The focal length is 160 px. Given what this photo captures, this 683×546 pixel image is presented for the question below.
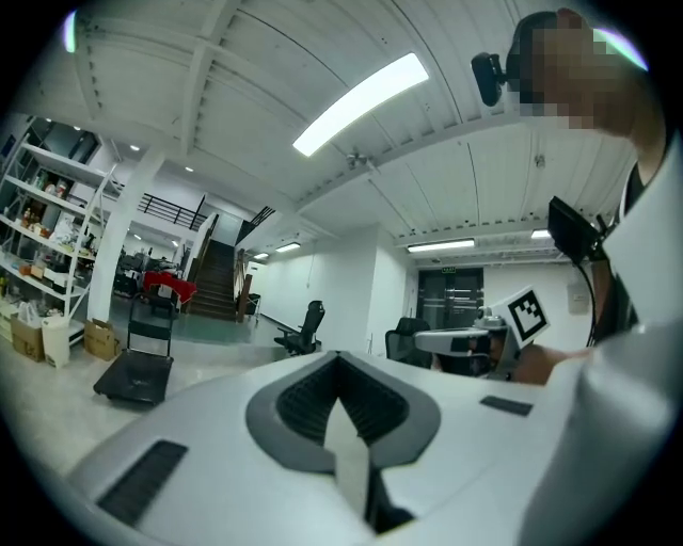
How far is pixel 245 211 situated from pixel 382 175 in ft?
27.569

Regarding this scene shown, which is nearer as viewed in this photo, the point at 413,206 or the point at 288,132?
the point at 288,132

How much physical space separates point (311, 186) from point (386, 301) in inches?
99.44

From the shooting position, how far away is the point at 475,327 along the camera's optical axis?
204 millimetres

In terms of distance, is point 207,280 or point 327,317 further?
point 207,280

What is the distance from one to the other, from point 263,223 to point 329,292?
2774 mm

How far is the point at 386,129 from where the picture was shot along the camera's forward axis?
1.253 metres

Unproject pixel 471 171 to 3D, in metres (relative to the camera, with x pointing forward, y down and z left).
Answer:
(1.413, -1.226, -1.588)

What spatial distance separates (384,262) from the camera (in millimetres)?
3132

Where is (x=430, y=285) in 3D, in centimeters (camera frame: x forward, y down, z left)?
(449.0, 38.8, -278.2)

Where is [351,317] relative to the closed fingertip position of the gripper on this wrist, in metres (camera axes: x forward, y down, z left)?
(2.767, 0.771, -0.219)

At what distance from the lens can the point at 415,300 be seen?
14.880 ft

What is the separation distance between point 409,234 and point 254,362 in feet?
12.403

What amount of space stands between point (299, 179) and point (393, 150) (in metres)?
1.398

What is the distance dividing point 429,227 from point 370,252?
1.268 m

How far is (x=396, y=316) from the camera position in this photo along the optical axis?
3.418m

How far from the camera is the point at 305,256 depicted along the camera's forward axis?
4.503 meters

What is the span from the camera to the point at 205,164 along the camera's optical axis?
1649mm

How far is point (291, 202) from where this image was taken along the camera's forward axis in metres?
2.691

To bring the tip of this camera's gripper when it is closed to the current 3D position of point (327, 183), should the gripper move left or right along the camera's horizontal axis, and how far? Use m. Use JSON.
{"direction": "left", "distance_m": 0.190}

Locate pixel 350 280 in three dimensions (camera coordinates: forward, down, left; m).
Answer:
(3.137, 0.166, -0.222)

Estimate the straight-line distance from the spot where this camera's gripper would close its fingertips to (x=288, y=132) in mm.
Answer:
2153

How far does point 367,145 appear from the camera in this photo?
1.484 metres

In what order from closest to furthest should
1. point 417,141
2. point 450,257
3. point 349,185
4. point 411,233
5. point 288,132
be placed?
1. point 417,141
2. point 288,132
3. point 349,185
4. point 411,233
5. point 450,257

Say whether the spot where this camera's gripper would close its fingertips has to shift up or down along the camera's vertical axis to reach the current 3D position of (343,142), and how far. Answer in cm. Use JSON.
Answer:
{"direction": "up", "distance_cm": 150.2}

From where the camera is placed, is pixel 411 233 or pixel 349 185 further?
pixel 411 233

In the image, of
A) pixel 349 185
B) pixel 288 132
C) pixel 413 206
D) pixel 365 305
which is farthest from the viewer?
pixel 365 305
